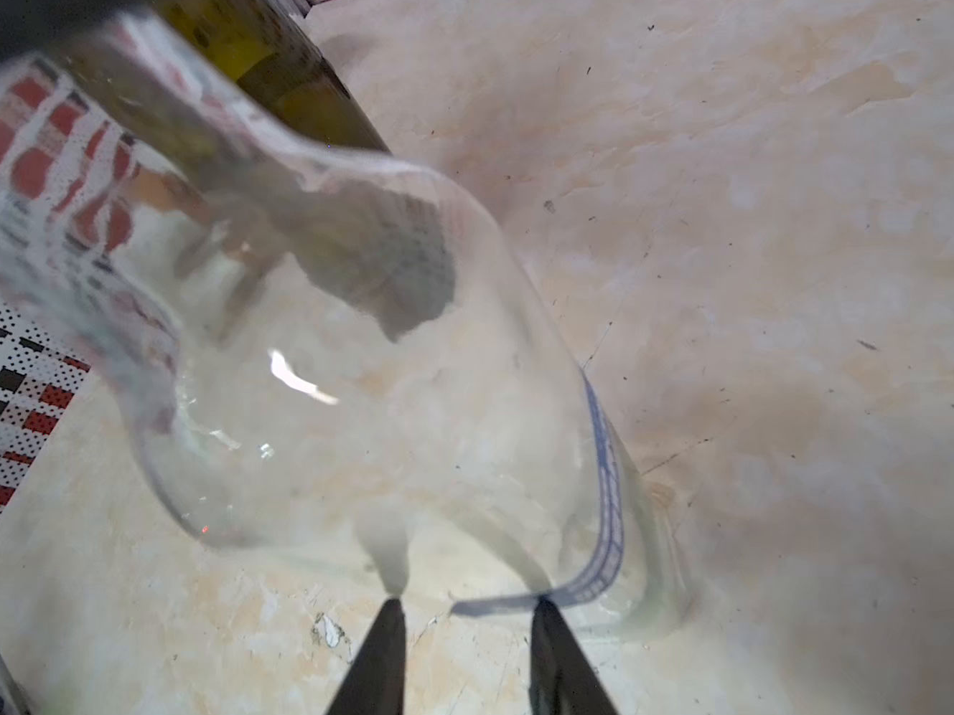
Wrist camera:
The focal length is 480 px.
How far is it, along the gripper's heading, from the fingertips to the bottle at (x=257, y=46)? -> about 6.7in
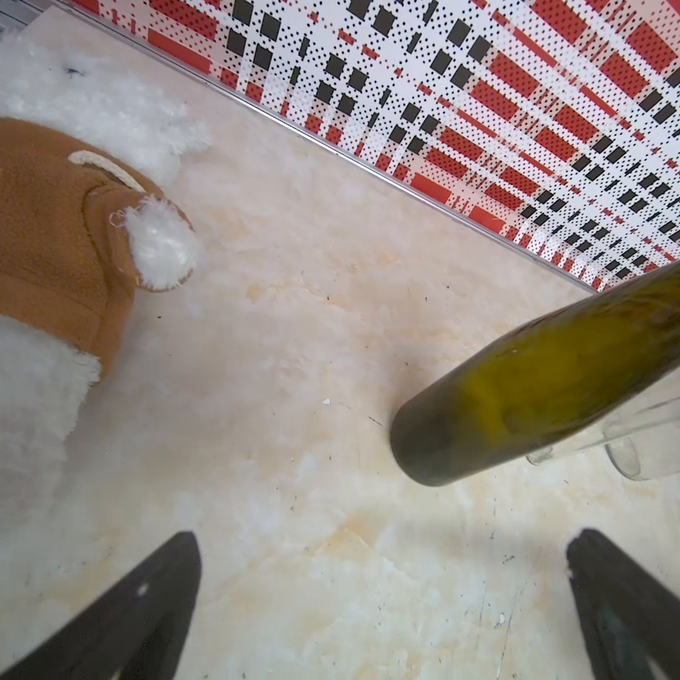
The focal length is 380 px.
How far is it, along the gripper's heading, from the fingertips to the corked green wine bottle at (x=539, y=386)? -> about 4.9in
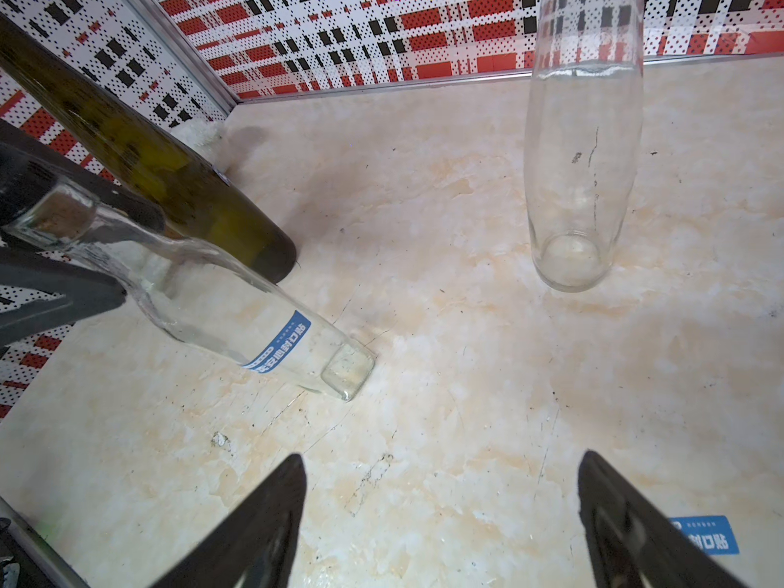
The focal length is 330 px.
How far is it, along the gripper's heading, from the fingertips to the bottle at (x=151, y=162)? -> about 10.0in
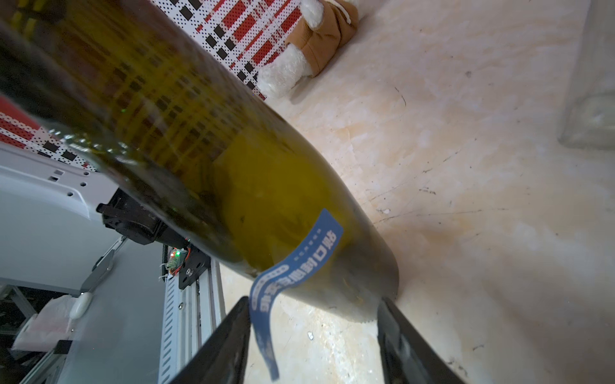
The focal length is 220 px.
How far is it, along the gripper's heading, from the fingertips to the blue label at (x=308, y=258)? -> about 0.4in
